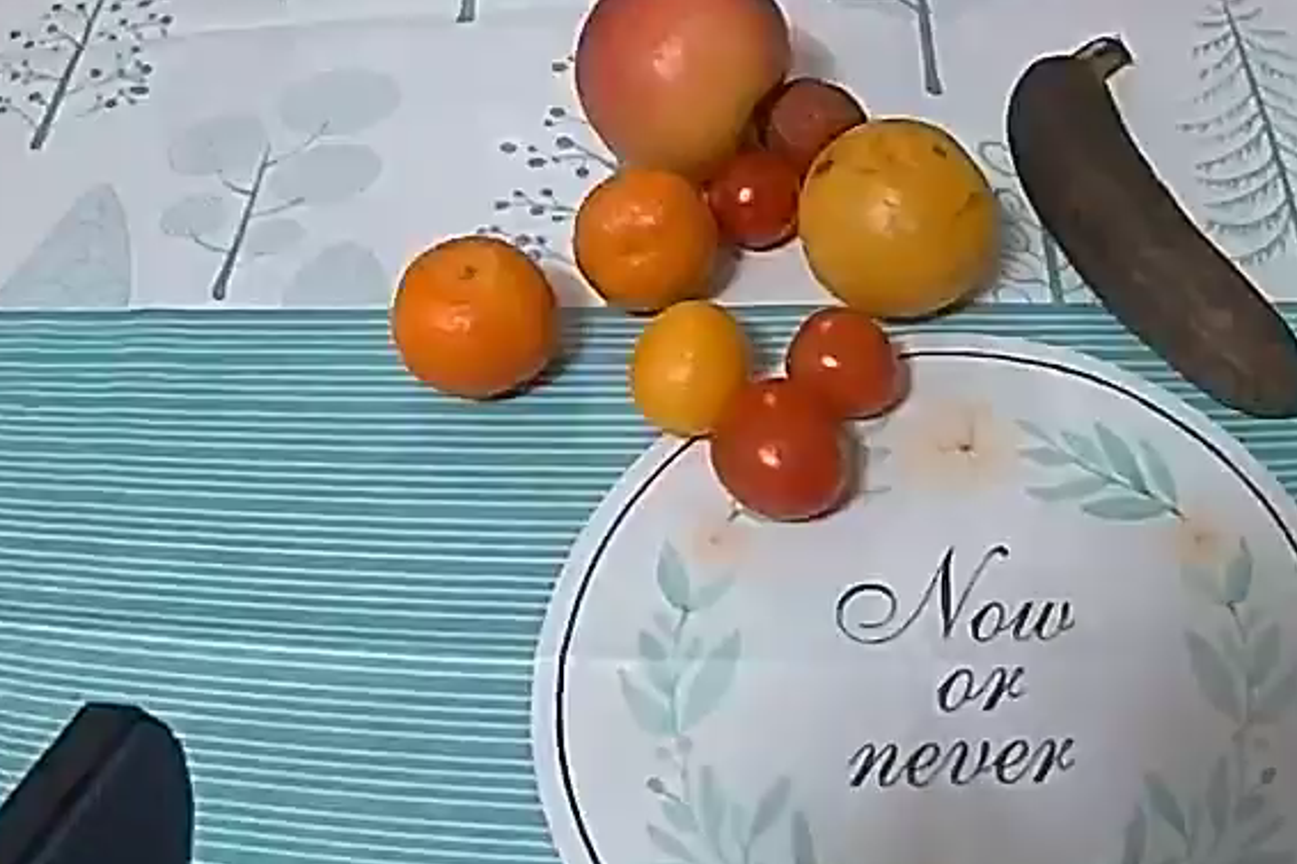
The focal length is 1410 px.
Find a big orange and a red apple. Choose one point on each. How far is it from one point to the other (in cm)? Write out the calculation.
Big orange: pixel (473, 312), depth ~ 37.0 cm
Red apple: pixel (677, 65), depth ~ 39.7 cm
Difference in the image plane ~ 8.8 cm
Depth difference = 39.7 - 37.0 = 2.7 cm
Distance = sqrt(difference in the image plane**2 + depth difference**2) = sqrt(8.8**2 + 2.7**2) = 9.2 cm
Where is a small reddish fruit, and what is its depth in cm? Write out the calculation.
Location: (777, 448)
Opposite edges: (731, 404), (834, 506)
Span in pixels = sqrt((834 - 731)**2 + (506 - 404)**2) = 145 px
Physical span ~ 3.6 cm
Depth = focal length * physical span / span in pixels = 1410 * 3.6 / 145 = 35.0 cm
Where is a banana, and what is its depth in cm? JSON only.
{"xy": [1110, 209], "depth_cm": 38.6}
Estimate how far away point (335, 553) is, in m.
0.362
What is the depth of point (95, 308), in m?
0.420
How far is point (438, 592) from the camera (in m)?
0.354
